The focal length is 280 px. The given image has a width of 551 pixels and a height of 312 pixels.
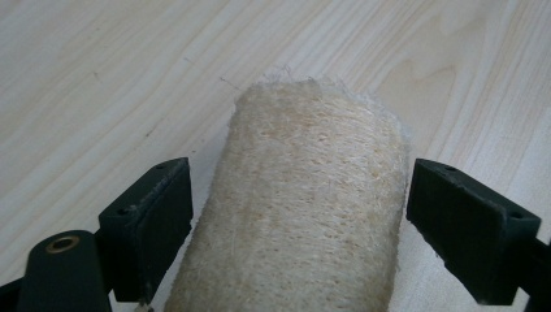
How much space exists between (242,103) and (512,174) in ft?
0.425

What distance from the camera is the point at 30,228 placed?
130mm

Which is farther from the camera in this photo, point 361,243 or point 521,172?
point 521,172

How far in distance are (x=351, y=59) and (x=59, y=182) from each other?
0.164 meters

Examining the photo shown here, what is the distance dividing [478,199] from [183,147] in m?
0.121

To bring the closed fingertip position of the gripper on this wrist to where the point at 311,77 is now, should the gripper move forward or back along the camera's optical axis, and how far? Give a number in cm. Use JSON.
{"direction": "forward", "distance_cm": 4.2}

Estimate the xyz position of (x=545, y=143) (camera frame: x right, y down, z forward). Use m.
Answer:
(0.129, -0.006, 0.135)

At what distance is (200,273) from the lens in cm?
6.9

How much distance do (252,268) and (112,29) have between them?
176mm

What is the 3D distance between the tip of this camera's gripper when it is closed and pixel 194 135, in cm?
6.2

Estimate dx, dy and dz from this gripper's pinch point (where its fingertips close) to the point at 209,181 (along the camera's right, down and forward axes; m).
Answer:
(-0.041, 0.005, 0.021)

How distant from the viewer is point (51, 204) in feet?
0.438

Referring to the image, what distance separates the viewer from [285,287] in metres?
0.062

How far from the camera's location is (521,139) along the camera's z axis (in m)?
0.136

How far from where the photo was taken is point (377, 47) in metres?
0.159

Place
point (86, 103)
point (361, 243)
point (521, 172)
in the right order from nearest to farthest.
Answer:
point (361, 243), point (521, 172), point (86, 103)

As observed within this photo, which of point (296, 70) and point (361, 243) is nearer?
point (361, 243)

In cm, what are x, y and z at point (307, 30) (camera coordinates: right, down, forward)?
(1.9, -7.4, 16.5)

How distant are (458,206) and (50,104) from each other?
19.4 cm

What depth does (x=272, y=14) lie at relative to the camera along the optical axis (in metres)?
0.171

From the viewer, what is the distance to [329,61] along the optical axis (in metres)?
0.156

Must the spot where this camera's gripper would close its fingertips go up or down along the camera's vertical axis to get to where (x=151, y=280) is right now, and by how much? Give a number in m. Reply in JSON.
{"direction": "down", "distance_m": 0.023}

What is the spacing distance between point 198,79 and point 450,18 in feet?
0.494

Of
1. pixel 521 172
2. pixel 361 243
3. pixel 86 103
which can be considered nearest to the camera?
pixel 361 243

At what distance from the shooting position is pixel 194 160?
139 millimetres

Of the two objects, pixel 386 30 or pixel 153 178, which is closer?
pixel 153 178

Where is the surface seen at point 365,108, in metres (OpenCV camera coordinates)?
(0.025, -0.013, 0.079)
